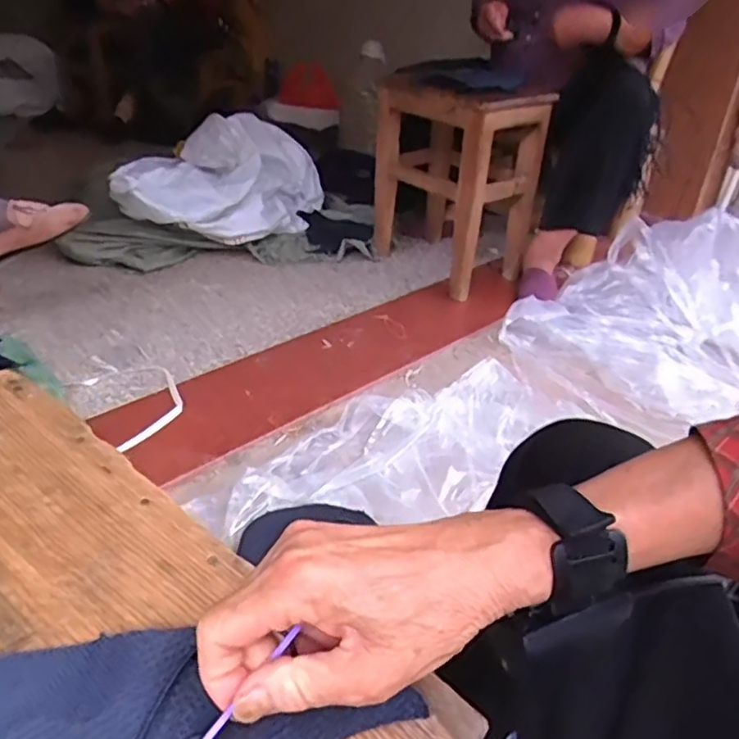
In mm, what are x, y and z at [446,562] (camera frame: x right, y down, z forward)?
(33, 82, 268)

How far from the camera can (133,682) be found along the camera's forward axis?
0.28 meters

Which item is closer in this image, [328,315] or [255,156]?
[328,315]

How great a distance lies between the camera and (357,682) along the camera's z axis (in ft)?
0.83

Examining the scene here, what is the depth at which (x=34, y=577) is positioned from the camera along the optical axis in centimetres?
31.9

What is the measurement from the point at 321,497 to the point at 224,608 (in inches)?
25.65

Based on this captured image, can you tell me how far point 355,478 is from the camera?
3.130 ft

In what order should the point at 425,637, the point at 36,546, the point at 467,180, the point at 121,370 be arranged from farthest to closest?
the point at 467,180, the point at 121,370, the point at 36,546, the point at 425,637

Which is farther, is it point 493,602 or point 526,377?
point 526,377

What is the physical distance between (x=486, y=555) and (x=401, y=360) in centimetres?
92.2

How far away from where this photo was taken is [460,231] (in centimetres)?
131.9

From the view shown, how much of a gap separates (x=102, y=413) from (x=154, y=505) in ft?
2.40

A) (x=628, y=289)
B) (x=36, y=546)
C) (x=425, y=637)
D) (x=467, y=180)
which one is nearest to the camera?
(x=425, y=637)

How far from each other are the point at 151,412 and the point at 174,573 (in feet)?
2.38

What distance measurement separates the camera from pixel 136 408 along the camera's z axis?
1.03 meters

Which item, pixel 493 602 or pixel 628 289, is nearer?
pixel 493 602

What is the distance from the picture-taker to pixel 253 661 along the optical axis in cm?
27.9

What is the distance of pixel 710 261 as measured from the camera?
141.9 centimetres

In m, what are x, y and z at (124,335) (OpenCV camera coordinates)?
(-0.465, -0.065, 1.199)

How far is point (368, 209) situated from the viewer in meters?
1.75

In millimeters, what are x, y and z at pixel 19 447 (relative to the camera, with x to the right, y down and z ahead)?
(-210, 47, 379)

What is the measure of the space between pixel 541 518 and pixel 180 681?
181 mm

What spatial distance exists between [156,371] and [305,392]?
0.870ft
